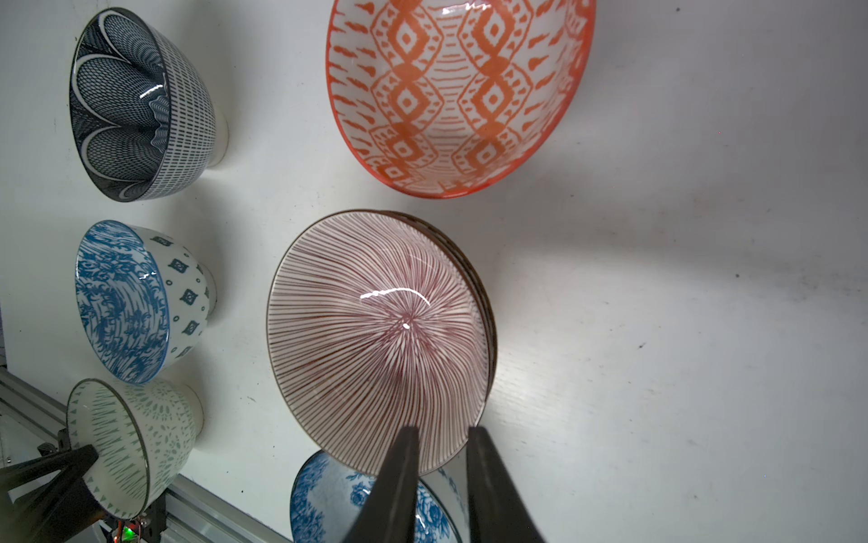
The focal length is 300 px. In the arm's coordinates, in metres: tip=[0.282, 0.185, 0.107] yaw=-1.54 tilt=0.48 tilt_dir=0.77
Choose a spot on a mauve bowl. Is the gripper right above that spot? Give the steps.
Mauve bowl: pixel (376, 330)
Where the gripper would land: (491, 338)
Gap right in the picture ≈ -0.064 m
Gap up in the picture ≈ 0.007 m
Picture right, in the arm's axes = (cos(yaw), sin(yaw)) = (cos(-1.54), sin(-1.54)) = (0.031, -1.000)
Picture up, in the arm's axes = (-sin(yaw), cos(yaw)) = (1.000, 0.031)
Move = gap right × picture right + gap up × picture up = -0.064 × (0.031, -1.000) + 0.007 × (1.000, 0.031) = (0.005, 0.064) m
Goal = tip + move = (0.282, 0.185) + (0.005, 0.064) = (0.287, 0.249) m
Distance to move = √(0.005² + 0.064²) = 0.064 m
Lined up (within 0.02 m)? 0.064 ≥ 0.02, so no
